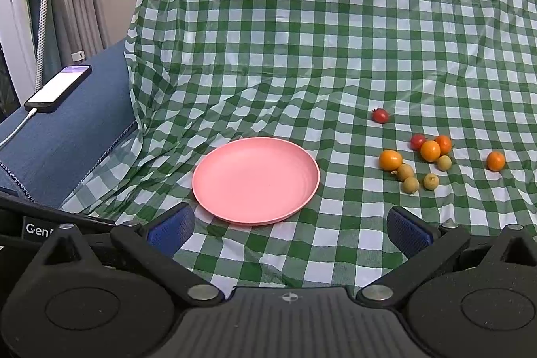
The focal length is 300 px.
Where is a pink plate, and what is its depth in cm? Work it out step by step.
Pixel: (259, 180)
Opposite edges: (192, 181), (319, 181)
Apparent span = 319 − 192 = 127 px
True span ≈ 19.9 cm
Depth = focal length × true span ÷ apparent span = 300 × 19.9 ÷ 127 = 47.0 cm
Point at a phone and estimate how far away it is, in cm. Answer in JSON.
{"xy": [57, 89], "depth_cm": 40.3}
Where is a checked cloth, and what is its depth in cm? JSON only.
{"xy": [286, 30], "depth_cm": 71.1}
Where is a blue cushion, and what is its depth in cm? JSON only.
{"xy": [60, 146], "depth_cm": 36.1}
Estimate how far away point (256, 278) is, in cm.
32.8
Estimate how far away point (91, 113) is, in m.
0.439
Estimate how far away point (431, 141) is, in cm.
49.9
